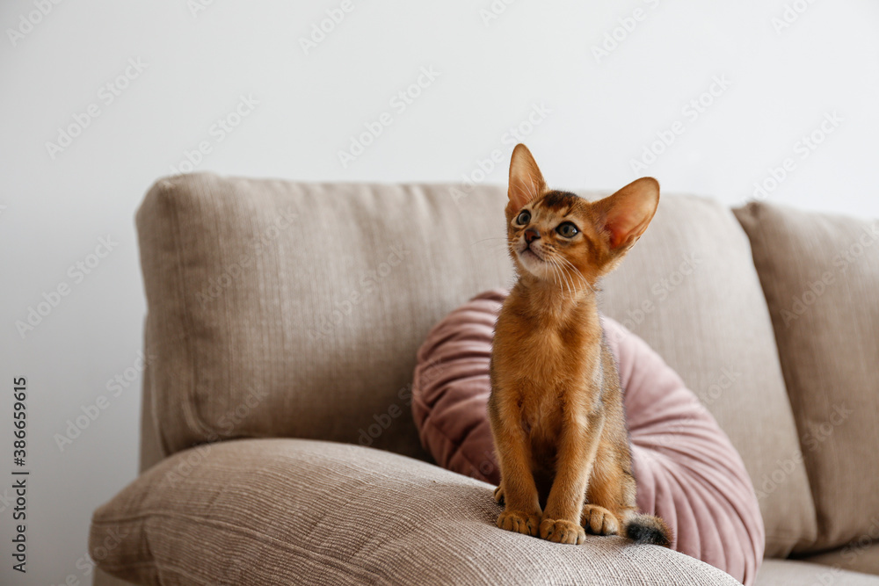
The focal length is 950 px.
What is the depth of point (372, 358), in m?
0.962
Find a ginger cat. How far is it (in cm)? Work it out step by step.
Position in the image: (562, 365)
Endpoints: (520, 144), (566, 541)
Size in the image = √((566 − 520)² + (541 − 144)²) = 400 px
True size ≈ 26.3 cm
Distance = focal length × true size ÷ size in the image = 950 × 26.3 ÷ 400 = 62.5 cm
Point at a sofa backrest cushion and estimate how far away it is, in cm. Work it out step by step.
Position in the image: (380, 294)
Endpoints: (148, 289), (775, 352)
Size in the image = √((775 − 148)² + (352 − 289)²) = 630 px
True size ≈ 64.6 cm
Distance = focal length × true size ÷ size in the image = 950 × 64.6 ÷ 630 = 97.4 cm
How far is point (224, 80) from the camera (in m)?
1.194
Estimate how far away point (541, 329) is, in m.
0.627
